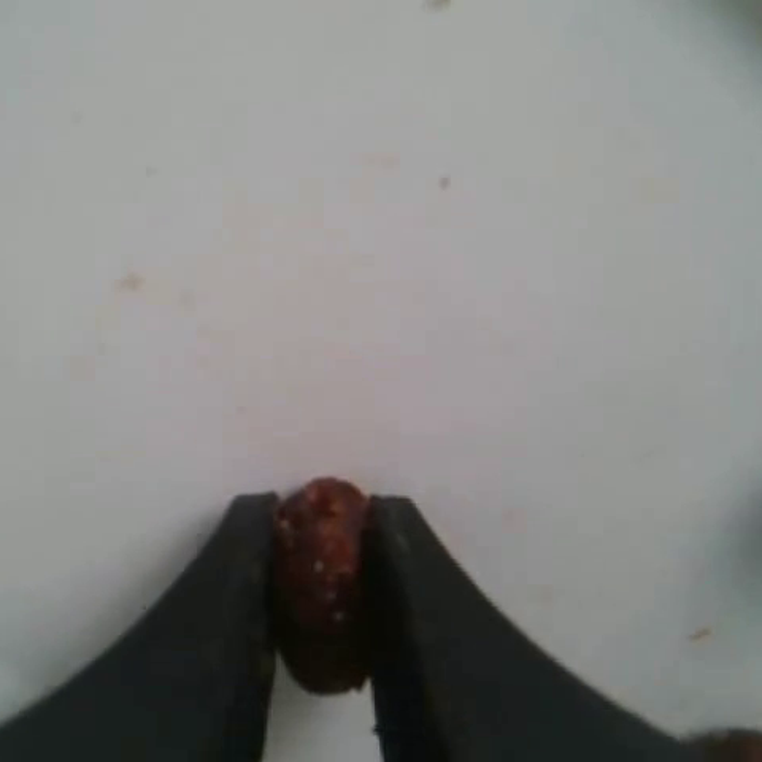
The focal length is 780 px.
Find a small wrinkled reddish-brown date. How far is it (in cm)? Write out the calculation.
Location: (321, 523)
Edge pixels: (319, 478), (319, 692)
Apparent size = 692 - 478 = 214 px
Physical size ~ 2.9 cm
Distance = focal length * physical size / apparent size = 780 * 2.9 / 214 = 10.6 cm
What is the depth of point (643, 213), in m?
0.113
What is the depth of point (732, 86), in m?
0.108
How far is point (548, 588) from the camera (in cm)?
13.0
